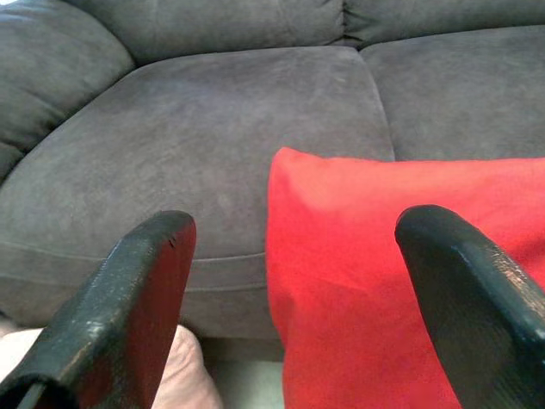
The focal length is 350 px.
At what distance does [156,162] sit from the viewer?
15.77 inches

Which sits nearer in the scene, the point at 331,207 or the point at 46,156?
the point at 331,207

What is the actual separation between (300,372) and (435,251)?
0.950ft

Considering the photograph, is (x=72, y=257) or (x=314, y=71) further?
(x=314, y=71)

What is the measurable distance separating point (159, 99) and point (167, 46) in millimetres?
264

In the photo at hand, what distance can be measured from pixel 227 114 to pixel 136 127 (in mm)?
120

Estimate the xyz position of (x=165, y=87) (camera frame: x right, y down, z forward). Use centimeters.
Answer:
(-16.5, -18.1, 54.1)

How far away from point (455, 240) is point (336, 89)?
1.440 ft

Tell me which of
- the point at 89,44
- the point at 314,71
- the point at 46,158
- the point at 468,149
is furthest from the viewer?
the point at 89,44

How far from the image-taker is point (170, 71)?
610 millimetres

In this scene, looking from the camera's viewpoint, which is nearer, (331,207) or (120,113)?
(331,207)

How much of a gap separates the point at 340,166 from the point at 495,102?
0.236 meters

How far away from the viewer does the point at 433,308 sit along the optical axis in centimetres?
8.3

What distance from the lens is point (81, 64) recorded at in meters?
0.604

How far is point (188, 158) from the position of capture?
1.300 feet

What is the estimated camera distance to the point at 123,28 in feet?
2.293

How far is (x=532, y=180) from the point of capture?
22.4 centimetres

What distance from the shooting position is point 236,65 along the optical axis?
58.7cm

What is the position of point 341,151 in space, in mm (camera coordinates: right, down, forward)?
(76, -59, 386)

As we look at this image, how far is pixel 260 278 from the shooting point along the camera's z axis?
14.58 inches

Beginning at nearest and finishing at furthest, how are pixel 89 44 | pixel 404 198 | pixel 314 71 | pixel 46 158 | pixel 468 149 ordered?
1. pixel 404 198
2. pixel 468 149
3. pixel 46 158
4. pixel 314 71
5. pixel 89 44

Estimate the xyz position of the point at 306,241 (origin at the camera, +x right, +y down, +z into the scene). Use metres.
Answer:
(0.028, 0.031, 0.297)

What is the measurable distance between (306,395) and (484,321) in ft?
1.022
